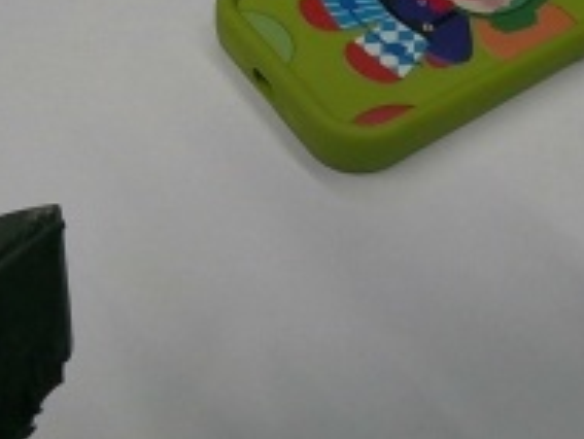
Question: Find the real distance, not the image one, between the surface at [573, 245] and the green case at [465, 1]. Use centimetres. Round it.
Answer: About 8 cm

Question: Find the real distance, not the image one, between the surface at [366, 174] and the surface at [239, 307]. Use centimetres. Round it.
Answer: About 5 cm

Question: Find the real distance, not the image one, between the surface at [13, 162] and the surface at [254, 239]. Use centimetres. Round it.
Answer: About 7 cm

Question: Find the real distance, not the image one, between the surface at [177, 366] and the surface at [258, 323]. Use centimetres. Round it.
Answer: About 2 cm

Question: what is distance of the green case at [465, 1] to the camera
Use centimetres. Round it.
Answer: About 19 cm

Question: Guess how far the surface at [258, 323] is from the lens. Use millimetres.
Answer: About 151 mm

